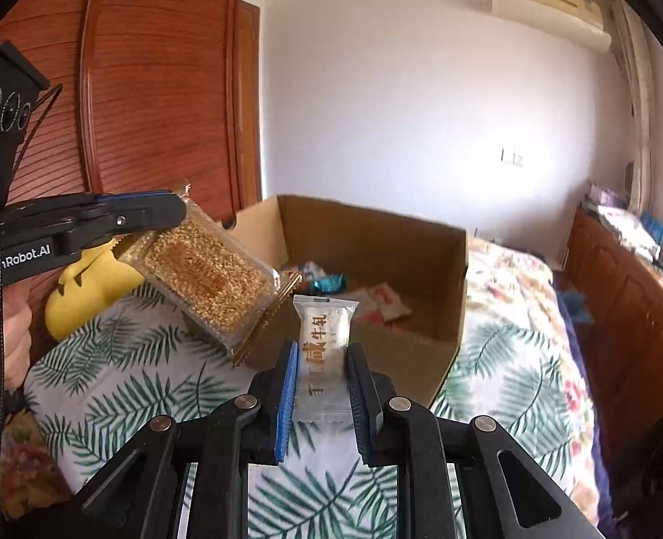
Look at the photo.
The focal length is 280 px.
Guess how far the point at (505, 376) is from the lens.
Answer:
About 28 cm from the camera.
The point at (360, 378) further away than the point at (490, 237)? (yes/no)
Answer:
No
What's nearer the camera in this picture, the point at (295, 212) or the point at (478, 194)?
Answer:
The point at (295, 212), by the look of it.
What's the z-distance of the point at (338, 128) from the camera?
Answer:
Looks like 191 cm.
